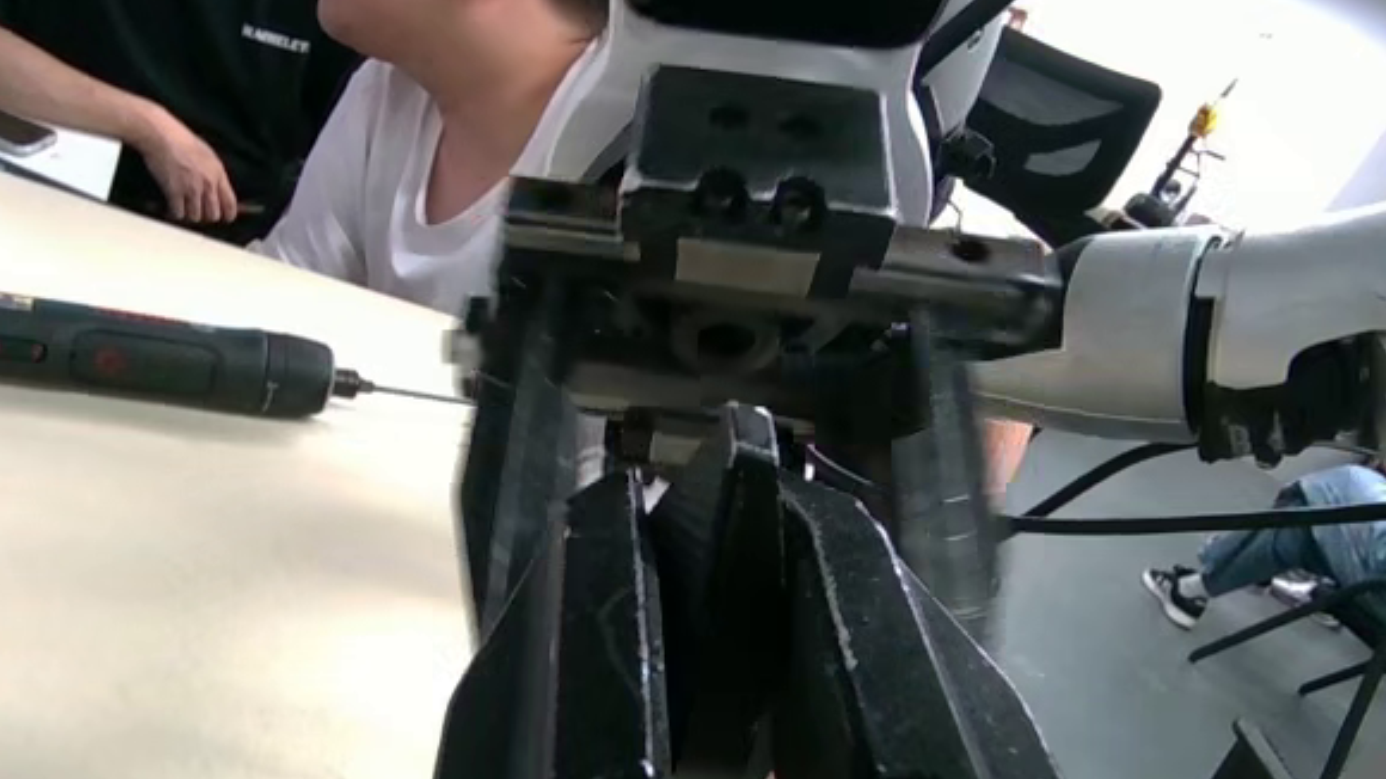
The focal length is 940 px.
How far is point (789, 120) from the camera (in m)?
0.120
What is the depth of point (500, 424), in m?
0.122
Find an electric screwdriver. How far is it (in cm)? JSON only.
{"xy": [99, 350], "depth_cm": 41.3}
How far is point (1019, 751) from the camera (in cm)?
6.1
